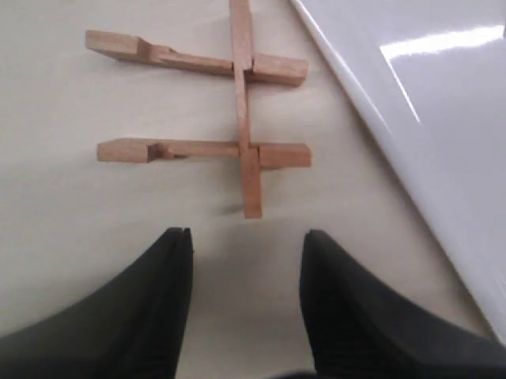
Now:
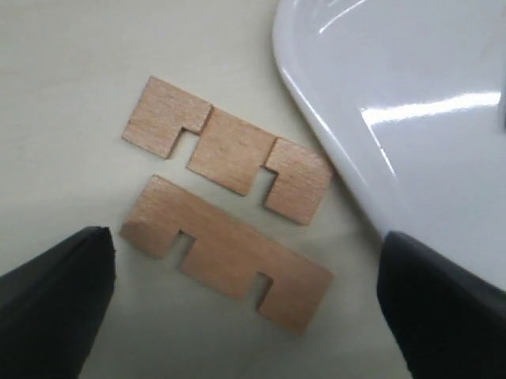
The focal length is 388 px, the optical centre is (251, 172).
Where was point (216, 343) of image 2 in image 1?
[224, 247]
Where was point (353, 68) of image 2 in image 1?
out of view
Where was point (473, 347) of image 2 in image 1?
on the gripper
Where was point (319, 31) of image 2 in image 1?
out of view
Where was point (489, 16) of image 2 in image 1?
out of view
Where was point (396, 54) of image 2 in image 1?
out of view
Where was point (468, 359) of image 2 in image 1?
on the gripper
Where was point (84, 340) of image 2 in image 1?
on the gripper
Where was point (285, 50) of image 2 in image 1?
out of view
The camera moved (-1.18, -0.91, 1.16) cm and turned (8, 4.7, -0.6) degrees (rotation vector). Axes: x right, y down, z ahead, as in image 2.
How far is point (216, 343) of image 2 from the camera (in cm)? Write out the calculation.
In image 1: (224, 247)
Lens distortion: small
With the camera's turn undone = (224, 247) rotated by (-8, -4.7, 0.6) degrees = (189, 306)
Shift in y = 306 - 343 = -37 px
Pixels from centre = 306 - 172 = 134 px
Depth = (focal length * move down - pixels from centre * move ahead) / shift = (388 * (-0.91) - 134 * 1.16) / (-37) = (-353.08 - 155.44) / (-37) = -508.52 / (-37) = 13.7 cm
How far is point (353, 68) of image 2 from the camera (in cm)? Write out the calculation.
In image 1: out of view, so can't triangulate
Depth by eye: about 14.3 cm
